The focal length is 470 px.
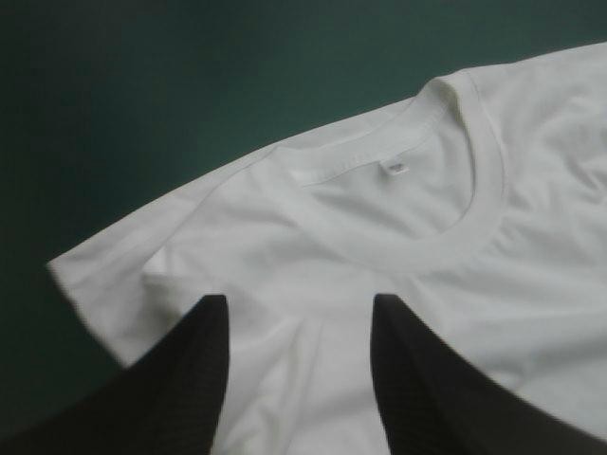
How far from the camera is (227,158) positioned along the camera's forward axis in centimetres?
32.9

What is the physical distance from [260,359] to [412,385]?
0.223m

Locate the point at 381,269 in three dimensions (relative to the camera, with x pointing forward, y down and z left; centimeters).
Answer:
(31.6, 4.4, -5.5)

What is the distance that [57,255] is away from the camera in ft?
0.983

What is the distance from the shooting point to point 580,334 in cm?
31.8

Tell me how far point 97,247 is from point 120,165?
58 millimetres

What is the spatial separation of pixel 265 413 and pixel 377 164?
0.597 ft

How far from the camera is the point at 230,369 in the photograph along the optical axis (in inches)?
11.47

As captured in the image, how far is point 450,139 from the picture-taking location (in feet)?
1.148

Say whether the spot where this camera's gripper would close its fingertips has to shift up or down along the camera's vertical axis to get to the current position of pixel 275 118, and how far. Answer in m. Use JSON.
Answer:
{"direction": "up", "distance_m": 0.094}

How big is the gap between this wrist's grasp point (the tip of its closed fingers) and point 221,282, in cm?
19.3

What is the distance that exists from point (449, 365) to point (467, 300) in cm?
25.2

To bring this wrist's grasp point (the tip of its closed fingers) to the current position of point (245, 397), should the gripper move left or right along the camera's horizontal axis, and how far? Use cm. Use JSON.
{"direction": "left", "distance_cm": 3.5}

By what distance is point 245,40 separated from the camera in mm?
357

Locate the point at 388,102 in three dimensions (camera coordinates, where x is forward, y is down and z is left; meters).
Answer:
(0.354, -0.077, -0.067)

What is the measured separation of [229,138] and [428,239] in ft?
0.513

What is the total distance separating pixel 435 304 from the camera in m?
0.314

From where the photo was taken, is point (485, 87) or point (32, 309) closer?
point (32, 309)

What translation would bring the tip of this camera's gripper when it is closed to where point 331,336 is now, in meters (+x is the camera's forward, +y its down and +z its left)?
(0.182, 0.054, -0.019)

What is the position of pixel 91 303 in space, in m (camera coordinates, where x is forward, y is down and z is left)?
(0.294, 0.062, 0.129)

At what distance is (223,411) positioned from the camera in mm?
285

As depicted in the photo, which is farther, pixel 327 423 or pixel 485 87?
pixel 485 87

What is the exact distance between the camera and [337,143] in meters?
0.331

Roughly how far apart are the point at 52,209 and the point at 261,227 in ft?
0.444
